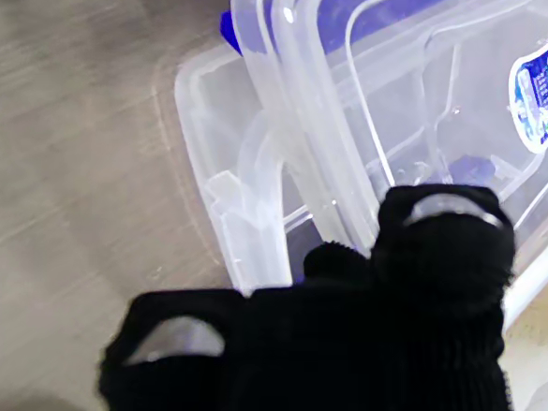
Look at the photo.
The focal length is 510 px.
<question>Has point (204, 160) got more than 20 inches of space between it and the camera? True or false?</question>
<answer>False.</answer>
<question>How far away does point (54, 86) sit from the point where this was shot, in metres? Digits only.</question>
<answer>0.175</answer>
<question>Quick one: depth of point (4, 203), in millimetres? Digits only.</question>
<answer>185</answer>
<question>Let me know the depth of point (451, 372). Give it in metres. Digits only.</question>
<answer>0.062</answer>
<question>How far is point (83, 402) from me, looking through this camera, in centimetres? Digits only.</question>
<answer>25.7</answer>
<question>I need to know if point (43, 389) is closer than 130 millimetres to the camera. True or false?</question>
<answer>False.</answer>
